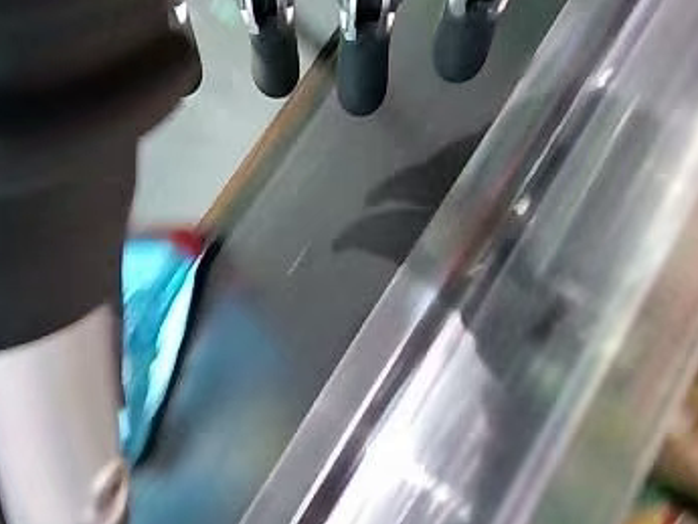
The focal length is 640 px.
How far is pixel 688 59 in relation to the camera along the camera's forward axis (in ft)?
0.458

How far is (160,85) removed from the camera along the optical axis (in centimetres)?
5.7

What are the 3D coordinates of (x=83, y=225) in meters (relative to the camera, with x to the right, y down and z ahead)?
(-0.025, -0.003, 0.057)

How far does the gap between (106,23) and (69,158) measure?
0.038ft

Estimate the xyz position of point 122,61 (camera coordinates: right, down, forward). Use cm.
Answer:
(-2.0, -1.7, 5.3)

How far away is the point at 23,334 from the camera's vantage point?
0.057 meters

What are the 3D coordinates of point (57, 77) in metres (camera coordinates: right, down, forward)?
(-0.023, -0.015, 0.048)

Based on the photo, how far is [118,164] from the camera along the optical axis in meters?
0.056

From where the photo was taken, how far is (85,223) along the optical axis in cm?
5.7

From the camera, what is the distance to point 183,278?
322 millimetres

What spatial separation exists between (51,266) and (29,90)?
0.054 ft

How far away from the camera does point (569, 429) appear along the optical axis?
0.118 meters

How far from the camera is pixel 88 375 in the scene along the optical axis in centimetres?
6.5

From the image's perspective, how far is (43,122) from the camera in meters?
0.048
